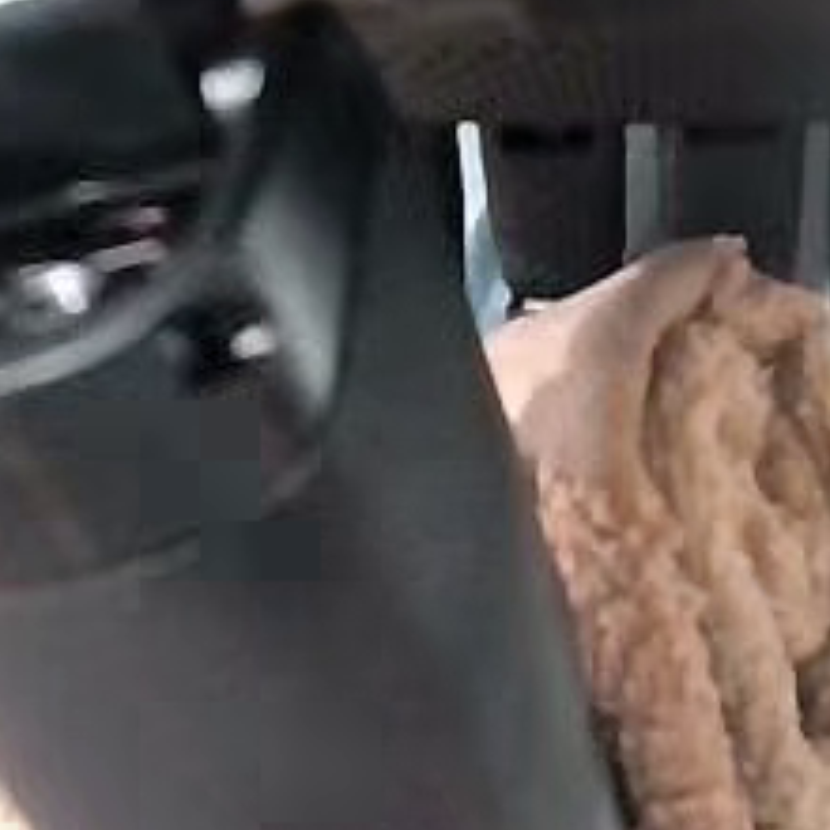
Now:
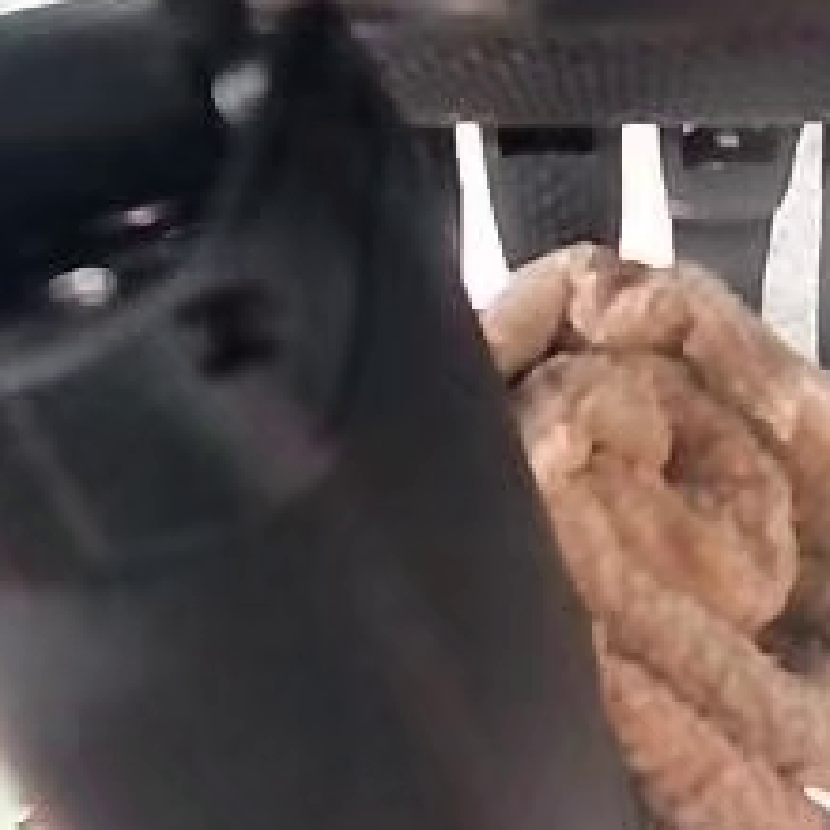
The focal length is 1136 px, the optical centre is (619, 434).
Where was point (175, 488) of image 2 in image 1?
on the gripper
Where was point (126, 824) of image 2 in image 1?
on the gripper
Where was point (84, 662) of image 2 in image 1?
on the gripper
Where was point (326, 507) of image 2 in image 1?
on the gripper
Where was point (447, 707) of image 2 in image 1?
on the gripper
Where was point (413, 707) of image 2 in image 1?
on the gripper
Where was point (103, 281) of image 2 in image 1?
on the gripper
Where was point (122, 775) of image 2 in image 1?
on the gripper
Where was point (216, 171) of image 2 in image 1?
on the gripper
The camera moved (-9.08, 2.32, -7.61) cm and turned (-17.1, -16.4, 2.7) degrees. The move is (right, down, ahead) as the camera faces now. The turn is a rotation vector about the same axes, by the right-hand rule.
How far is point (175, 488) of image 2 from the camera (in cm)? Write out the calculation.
Match in image 1: it moves with the camera, so can't triangulate
Depth by eye ≈ 6.1 cm
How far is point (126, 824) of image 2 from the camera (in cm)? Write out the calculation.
Match in image 1: it moves with the camera, so can't triangulate
Depth by eye ≈ 7.2 cm
